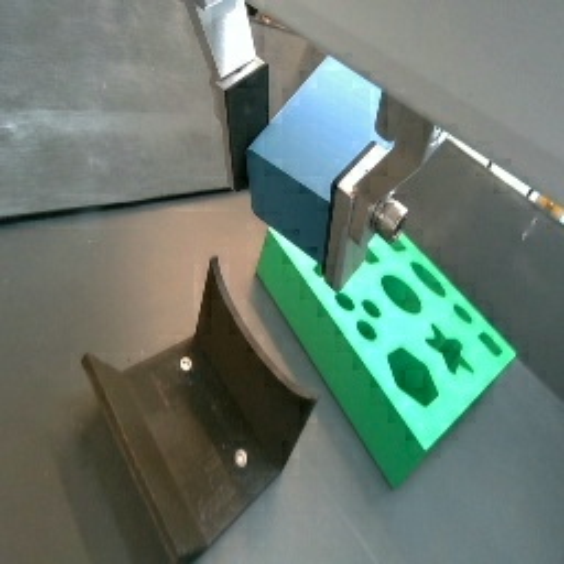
Operator: Tell me whether pixel [523, 239] is closer to the camera than pixel [126, 254].
Robot: No
Operator: I need to know: is pixel [540, 481] nearer the camera than pixel [188, 516] is?
Robot: No
Operator: Tell me the distance from the viewpoint to pixel [106, 545].
Robot: 206 millimeters
Operator: Would you say pixel [157, 131] or pixel [47, 243] is farther from the camera?
Robot: Pixel [157, 131]
